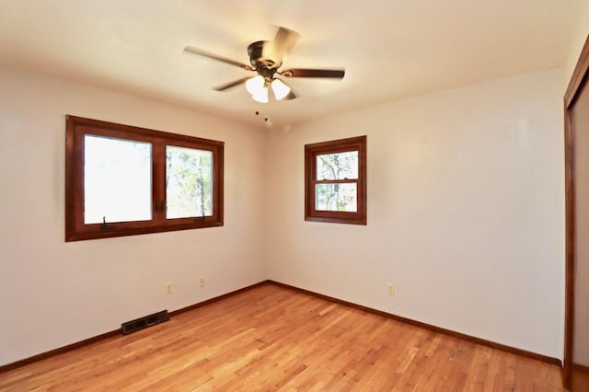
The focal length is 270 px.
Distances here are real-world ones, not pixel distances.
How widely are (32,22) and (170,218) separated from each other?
6.78 feet

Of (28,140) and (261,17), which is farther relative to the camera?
(28,140)

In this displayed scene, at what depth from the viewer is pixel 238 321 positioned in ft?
10.0

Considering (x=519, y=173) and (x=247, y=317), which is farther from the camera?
(x=247, y=317)

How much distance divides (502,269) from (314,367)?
6.19ft

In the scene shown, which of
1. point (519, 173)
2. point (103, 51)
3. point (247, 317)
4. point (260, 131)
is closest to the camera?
point (103, 51)

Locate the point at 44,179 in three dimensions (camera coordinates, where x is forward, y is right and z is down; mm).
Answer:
(2383, -2176, -140)

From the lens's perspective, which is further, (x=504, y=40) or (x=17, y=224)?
(x=17, y=224)

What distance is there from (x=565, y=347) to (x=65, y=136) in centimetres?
447

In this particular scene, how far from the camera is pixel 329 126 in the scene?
3.66 meters

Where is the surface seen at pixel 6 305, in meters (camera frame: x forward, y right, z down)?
(2.19, -2.30, 0.88)

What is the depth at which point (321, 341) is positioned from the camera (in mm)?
2627

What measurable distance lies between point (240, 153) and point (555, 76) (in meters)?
3.44

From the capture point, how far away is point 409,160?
301 centimetres

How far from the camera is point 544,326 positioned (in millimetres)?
2303

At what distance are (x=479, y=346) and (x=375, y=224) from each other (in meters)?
1.48

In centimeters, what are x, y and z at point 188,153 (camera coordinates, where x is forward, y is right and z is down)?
(343, -133, -54)

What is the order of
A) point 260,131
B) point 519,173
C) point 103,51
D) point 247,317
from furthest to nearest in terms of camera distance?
point 260,131, point 247,317, point 519,173, point 103,51

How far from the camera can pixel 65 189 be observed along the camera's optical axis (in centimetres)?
248

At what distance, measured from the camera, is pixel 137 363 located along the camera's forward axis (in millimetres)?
2271

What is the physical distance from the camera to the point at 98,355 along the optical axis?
239 centimetres

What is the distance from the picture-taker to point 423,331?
2822 millimetres

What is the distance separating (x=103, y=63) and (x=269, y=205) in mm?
2789
